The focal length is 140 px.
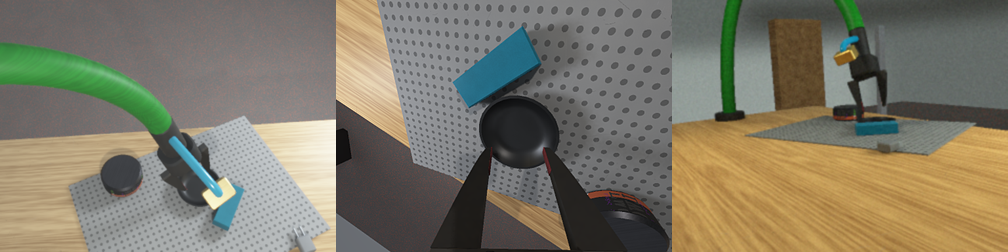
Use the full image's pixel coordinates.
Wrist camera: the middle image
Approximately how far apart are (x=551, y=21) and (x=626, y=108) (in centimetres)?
10.6

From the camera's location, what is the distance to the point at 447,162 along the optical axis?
9.26 inches

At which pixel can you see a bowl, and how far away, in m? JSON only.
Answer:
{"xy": [518, 131], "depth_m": 0.166}

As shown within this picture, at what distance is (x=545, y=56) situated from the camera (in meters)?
0.131

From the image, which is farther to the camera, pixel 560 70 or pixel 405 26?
pixel 405 26

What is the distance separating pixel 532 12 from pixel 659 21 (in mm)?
96

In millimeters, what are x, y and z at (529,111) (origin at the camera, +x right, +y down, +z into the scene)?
(28, -17, 152)

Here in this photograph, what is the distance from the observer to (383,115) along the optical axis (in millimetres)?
241

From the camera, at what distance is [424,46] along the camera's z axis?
0.538ft

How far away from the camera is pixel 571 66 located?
0.128m

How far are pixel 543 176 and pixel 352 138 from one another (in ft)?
7.500

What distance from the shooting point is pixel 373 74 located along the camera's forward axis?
20.9cm

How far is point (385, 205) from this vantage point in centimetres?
203.8

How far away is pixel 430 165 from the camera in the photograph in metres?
0.252

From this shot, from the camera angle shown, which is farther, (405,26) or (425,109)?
(425,109)

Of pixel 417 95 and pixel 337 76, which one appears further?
pixel 337 76

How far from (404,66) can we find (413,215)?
8.023 feet

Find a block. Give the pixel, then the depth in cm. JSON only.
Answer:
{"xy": [498, 68], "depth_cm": 12.7}

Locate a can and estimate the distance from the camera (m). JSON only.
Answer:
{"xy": [631, 221], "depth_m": 0.134}

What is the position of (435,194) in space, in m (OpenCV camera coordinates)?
(-0.763, 0.763, 1.513)
